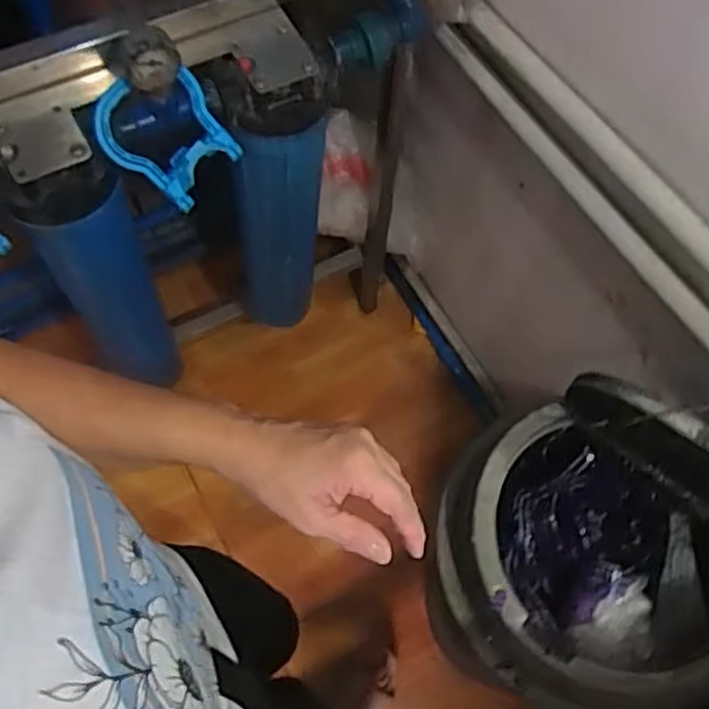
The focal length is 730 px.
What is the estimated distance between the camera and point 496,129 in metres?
1.02

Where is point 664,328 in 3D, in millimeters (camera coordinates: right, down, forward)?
(412, -34, 965)

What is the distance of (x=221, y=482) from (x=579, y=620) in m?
0.79

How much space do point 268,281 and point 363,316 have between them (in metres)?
0.52

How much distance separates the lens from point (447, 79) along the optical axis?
40.96 inches

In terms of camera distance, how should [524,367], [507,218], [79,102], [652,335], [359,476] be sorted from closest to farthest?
[359,476] < [79,102] < [652,335] < [507,218] < [524,367]

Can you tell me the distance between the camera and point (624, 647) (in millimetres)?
809

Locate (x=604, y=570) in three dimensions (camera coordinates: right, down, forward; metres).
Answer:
(0.278, 0.241, 0.808)

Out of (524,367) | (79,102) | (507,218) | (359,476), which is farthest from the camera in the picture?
(524,367)

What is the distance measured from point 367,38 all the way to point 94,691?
70.2 cm

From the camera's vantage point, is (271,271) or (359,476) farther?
(271,271)

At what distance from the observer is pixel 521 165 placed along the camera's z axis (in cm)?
102.6

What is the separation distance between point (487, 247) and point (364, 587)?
66.3 centimetres

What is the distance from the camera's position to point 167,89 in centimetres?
70.4

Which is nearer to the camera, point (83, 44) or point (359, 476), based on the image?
point (359, 476)

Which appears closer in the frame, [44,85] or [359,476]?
[359,476]

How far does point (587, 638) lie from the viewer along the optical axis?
0.80 meters

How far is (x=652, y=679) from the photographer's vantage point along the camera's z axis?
0.73 m

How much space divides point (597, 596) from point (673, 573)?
0.14m

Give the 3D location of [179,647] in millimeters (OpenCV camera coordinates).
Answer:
(-81, 135, 335)

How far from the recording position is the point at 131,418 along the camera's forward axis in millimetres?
436

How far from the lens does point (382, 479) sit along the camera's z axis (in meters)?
0.45

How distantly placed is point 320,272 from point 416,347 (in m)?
0.26
